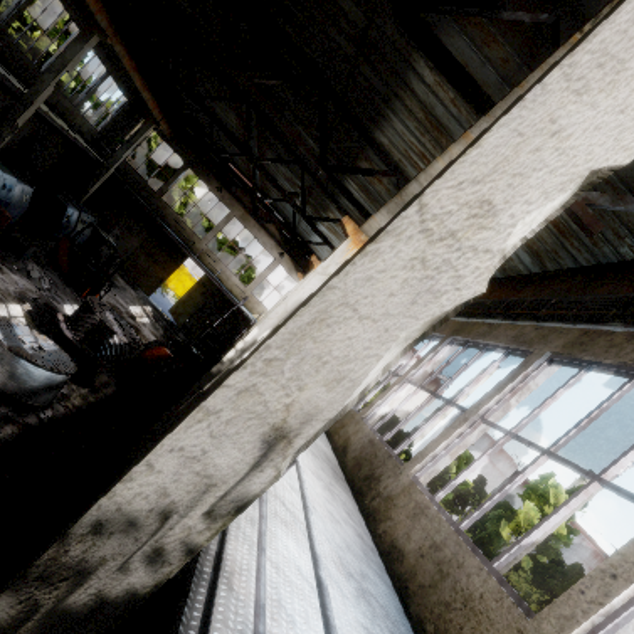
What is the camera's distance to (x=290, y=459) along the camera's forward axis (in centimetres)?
234

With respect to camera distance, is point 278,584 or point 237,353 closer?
point 278,584

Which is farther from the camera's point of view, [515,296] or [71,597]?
[515,296]

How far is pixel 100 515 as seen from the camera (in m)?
2.19

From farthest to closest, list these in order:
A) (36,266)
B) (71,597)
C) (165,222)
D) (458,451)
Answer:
1. (165,222)
2. (36,266)
3. (458,451)
4. (71,597)

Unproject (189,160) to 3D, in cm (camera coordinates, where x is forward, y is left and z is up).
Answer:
(3394, 808, 960)

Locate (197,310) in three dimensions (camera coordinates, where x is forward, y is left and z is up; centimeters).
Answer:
(3441, 781, 35)

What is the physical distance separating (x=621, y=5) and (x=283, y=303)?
1010 cm

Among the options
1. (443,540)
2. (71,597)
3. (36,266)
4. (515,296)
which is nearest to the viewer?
(71,597)

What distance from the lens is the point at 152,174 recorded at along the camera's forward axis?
36478 mm

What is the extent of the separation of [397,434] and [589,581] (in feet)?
197

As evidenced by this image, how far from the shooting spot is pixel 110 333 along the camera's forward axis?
45.0 feet

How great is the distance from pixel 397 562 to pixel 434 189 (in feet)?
16.9

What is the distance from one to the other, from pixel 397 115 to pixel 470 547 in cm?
857

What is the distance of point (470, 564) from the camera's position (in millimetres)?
5288

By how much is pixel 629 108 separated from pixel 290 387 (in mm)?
1702

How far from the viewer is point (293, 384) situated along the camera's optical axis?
2.26 meters

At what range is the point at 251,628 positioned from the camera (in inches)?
95.7

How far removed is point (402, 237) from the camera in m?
2.30

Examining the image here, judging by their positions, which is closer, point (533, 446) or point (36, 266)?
point (533, 446)

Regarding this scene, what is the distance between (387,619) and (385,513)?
282 centimetres

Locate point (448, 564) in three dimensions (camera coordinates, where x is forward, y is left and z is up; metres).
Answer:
(5.52, -1.33, -2.56)

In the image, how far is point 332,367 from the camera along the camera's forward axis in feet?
7.47
